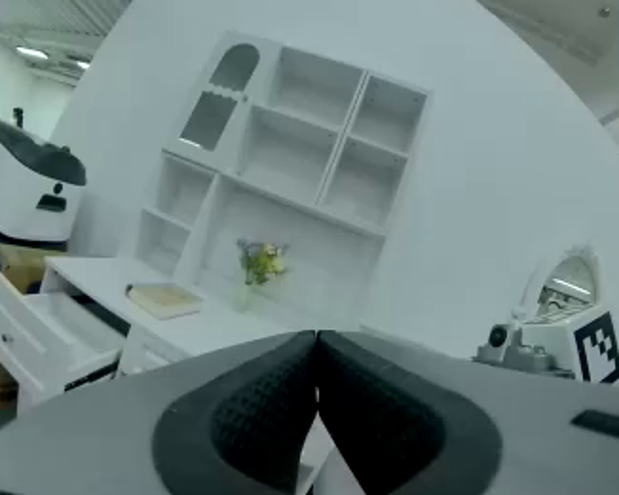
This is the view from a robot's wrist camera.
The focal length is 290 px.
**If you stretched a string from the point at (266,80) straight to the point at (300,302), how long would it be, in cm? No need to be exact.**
103 centimeters

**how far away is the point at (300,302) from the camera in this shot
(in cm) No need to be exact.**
133 centimeters

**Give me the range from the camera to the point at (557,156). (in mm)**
1280 millimeters

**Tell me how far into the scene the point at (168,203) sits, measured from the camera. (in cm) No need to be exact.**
131 centimeters

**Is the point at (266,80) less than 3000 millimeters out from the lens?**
yep

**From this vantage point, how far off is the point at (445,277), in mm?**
1317 millimeters

